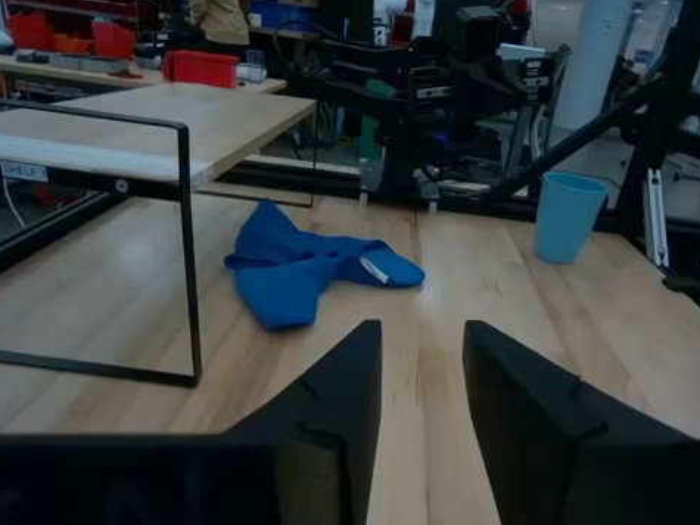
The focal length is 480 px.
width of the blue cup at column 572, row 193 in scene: 6.9cm
